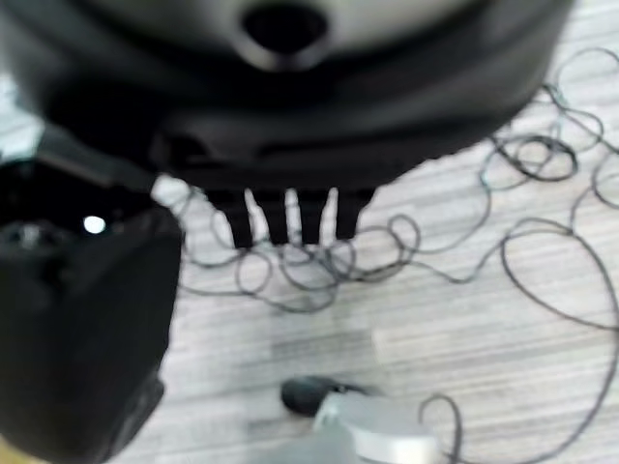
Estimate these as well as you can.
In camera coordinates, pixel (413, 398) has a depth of 498 mm.
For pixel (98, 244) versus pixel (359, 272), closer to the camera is pixel (98, 244).
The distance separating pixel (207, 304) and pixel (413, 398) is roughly 442 mm.
